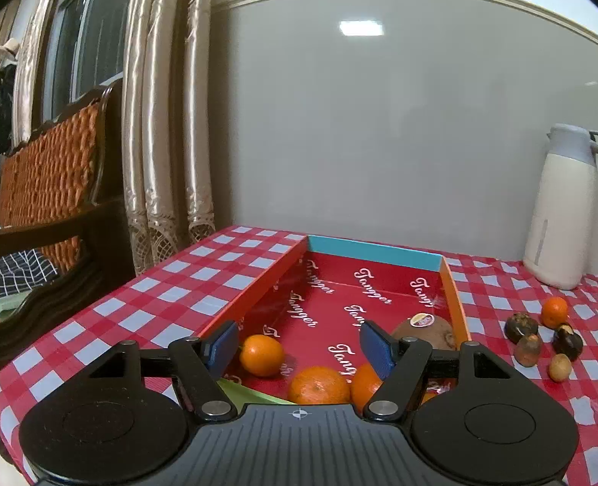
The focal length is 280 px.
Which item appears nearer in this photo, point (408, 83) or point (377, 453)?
point (377, 453)

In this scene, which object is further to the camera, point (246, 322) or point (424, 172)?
point (424, 172)

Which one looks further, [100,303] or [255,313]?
[100,303]

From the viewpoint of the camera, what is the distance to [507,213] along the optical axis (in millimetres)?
439

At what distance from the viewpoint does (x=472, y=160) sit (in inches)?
17.37

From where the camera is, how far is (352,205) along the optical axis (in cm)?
55.1

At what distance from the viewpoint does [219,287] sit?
0.34m

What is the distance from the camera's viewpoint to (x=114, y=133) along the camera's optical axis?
561 millimetres

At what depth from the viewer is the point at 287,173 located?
580 millimetres

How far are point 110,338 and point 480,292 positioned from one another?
447 mm

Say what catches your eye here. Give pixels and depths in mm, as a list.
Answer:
- red box (451, 295): 229 mm
- small orange (261, 355): 190 mm
- kiwi (424, 329): 182 mm

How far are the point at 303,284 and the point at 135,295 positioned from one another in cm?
21.1

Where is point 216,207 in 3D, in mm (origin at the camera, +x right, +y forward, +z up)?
(-198, 666, 87)

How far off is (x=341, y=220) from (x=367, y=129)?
0.621ft

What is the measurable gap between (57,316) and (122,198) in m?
0.33

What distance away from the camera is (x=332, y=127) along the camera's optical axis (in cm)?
51.8

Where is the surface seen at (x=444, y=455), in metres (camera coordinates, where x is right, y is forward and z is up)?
(0.029, 0.039, -0.041)

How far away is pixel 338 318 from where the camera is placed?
0.28m
